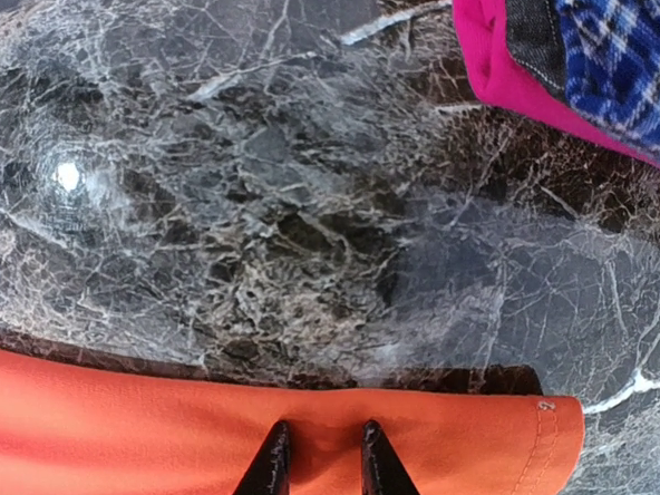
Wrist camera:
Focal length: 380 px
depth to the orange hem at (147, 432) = 87 mm
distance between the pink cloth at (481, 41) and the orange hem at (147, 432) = 130 mm
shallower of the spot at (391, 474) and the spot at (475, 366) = the spot at (391, 474)
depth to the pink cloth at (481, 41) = 76 mm
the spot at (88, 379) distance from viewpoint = 85 mm
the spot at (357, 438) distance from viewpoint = 93 mm
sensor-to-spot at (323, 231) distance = 91 mm
